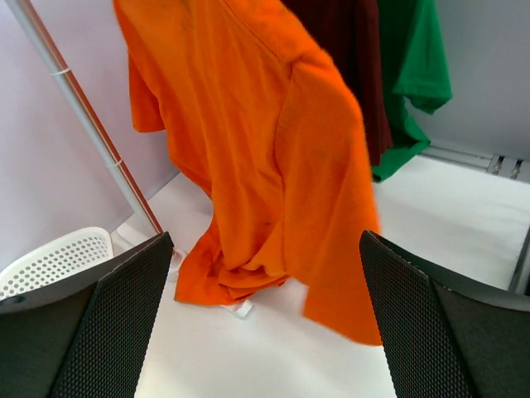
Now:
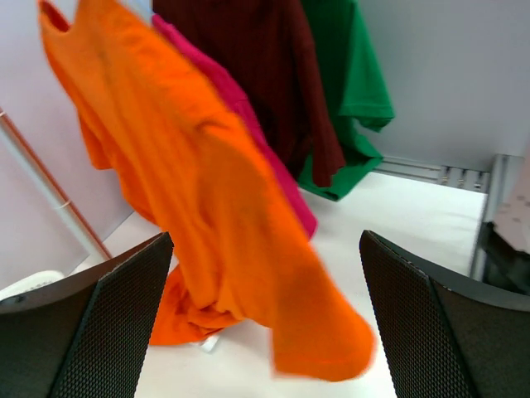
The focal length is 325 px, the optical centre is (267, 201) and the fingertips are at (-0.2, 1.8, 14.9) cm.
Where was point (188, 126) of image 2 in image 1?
[278, 64]
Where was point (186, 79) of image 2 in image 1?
[282, 15]
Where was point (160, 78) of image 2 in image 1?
[256, 14]
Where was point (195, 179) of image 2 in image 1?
[273, 124]
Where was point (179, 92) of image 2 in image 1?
[275, 28]
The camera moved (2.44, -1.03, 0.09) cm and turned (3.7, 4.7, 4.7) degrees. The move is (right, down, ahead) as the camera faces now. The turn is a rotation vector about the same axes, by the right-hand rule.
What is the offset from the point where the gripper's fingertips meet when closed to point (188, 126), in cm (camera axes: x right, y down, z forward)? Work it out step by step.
Same point in image 1: (278, 64)
Lens distortion: small
With the camera's turn undone = (278, 64) rotated by (-3.7, -4.7, -4.7) degrees = (241, 88)
Shift in x = 241 − 188 = 53 px
Pixels from centre = 241 − 267 = -26 px
Depth = (focal length × move right − pixels from centre × move ahead) ÷ shift = (325 × 2.44 − (-26) × 0.09) ÷ 53 = (793 − (-2.34)) ÷ 53 = 795.34 ÷ 53 = 15.0 cm
Right of the camera = (x − centre x) × depth ÷ focal length = (188 − 267) × 15.0 ÷ 325 = -3.6 cm
Down from the camera = (y − centre y) × depth ÷ focal length = (126 − 201) × 15.0 ÷ 325 = -3.5 cm
From the fingertips = (right, down, depth) − fingertips = (-3.6, -3.5, 15.0) − (-0.2, 1.8, 14.9) = (-3.4, -5.3, 0.1) cm
Would closing now pinch that exact spot? no
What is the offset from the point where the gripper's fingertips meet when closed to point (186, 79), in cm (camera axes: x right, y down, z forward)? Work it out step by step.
Same point in image 1: (282, 15)
Lens distortion: small
With the camera's turn undone = (282, 15) rotated by (-3.7, -4.7, -4.7) degrees = (241, 42)
Shift in x = 241 − 186 = 55 px
Pixels from centre = 241 − 267 = -26 px
Depth = (focal length × move right − pixels from centre × move ahead) ÷ shift = (325 × 2.44 − (-26) × 0.09) ÷ 55 = (793 − (-2.34)) ÷ 55 = 795.34 ÷ 55 = 14.5 cm
Right of the camera = (x − centre x) × depth ÷ focal length = (186 − 267) × 14.5 ÷ 325 = -3.6 cm
Down from the camera = (y − centre y) × depth ÷ focal length = (79 − 201) × 14.5 ÷ 325 = -5.4 cm
From the fingertips = (right, down, depth) − fingertips = (-3.6, -5.4, 14.5) − (-0.2, 1.8, 14.9) = (-3.4, -7.2, -0.4) cm
Would closing now pinch that exact spot? no
